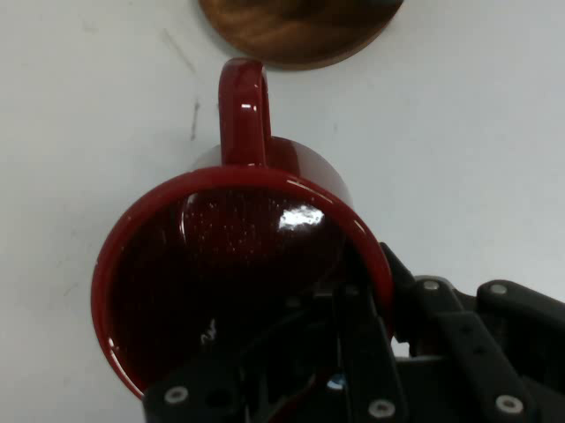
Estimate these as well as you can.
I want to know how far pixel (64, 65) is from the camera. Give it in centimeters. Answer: Roughly 37.3 cm.
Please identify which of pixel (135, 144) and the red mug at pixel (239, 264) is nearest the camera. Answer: The red mug at pixel (239, 264).
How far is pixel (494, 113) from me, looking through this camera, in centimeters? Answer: Roughly 33.1 cm.
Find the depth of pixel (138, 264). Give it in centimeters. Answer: Roughly 19.1 cm.
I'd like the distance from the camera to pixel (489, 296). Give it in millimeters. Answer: Roughly 149 mm.
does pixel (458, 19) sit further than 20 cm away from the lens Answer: Yes.
